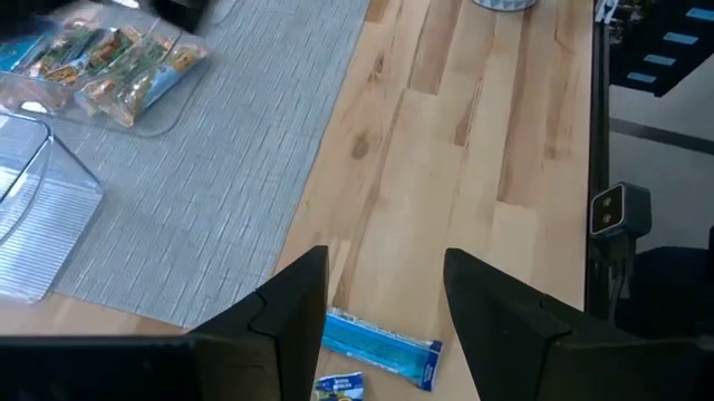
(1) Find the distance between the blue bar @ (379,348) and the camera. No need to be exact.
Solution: around 0.31 m
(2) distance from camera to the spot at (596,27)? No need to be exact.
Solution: around 0.50 m
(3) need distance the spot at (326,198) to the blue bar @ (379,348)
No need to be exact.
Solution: around 0.16 m
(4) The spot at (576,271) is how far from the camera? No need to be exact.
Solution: around 0.35 m
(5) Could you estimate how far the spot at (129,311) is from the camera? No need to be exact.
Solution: around 0.33 m
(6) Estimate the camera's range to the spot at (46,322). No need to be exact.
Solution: around 0.33 m
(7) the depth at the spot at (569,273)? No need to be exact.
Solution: around 0.35 m
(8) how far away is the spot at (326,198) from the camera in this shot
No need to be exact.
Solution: around 0.38 m
